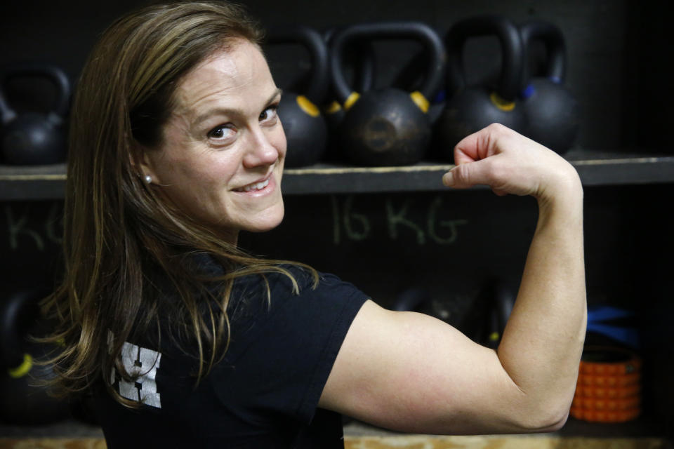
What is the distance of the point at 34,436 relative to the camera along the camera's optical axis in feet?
5.45

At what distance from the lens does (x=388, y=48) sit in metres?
1.74

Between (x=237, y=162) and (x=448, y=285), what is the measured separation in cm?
124

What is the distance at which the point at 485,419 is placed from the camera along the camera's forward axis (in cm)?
63

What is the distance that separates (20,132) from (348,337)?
1261 mm

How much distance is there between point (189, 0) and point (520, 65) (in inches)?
33.5

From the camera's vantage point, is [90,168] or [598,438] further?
[598,438]

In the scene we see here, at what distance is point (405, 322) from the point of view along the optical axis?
631mm

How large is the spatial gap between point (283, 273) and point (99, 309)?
247mm

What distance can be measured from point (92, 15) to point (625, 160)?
1.46 meters

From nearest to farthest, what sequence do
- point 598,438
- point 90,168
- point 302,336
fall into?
point 302,336 < point 90,168 < point 598,438

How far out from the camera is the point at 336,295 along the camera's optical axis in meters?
0.63

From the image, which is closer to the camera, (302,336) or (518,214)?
(302,336)

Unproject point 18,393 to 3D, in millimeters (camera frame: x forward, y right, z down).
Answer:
(1624, -828, 441)

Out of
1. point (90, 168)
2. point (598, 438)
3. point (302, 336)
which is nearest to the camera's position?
point (302, 336)

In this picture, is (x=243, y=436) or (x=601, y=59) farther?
(x=601, y=59)

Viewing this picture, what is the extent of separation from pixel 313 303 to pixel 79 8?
152 cm

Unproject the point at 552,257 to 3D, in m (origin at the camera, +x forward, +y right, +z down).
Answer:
(0.64, 0.22, 0.03)

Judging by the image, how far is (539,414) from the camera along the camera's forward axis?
2.04ft

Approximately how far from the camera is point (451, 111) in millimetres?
1446

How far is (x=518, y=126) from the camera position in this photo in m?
1.41

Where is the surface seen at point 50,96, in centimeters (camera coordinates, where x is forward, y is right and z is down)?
(182, -83, -37)

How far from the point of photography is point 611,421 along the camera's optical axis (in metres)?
1.65
